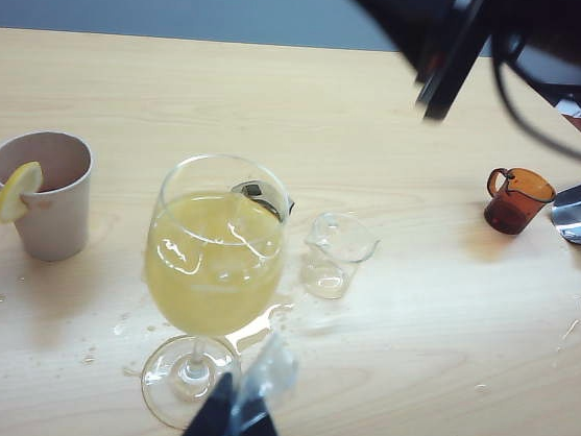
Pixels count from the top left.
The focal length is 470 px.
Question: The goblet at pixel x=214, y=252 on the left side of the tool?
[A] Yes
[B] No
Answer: A

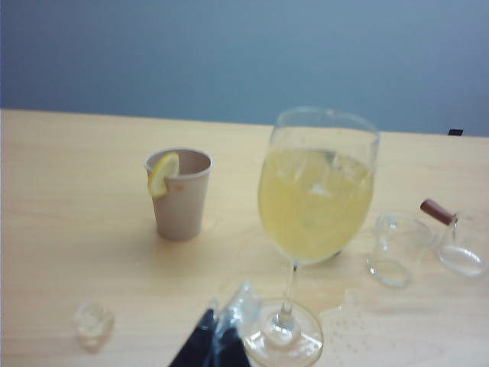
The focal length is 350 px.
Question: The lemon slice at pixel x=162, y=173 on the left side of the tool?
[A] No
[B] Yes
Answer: B

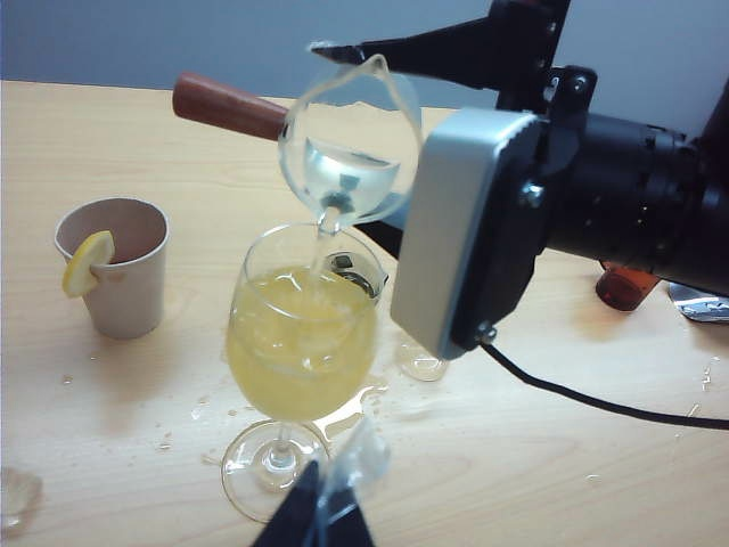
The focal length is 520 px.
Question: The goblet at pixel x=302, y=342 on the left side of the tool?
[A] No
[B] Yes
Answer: B

